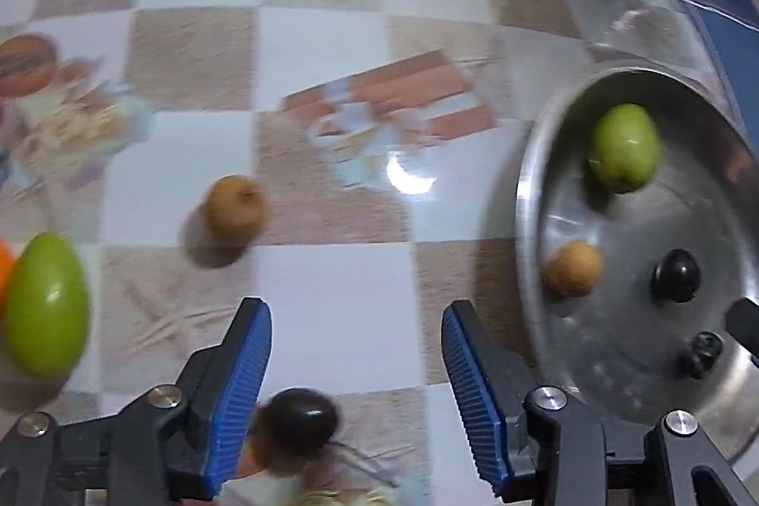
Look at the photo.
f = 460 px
To give the small brown fruit at (233, 206) more sideways clearance from the big green fruit at (46, 311), which way should the small brown fruit at (233, 206) be slid in the image, left or right?

right

After rotating this photo by 360 degrees, is the small brown fruit at (233, 206) to the left or right of the big green fruit at (46, 311)?

right

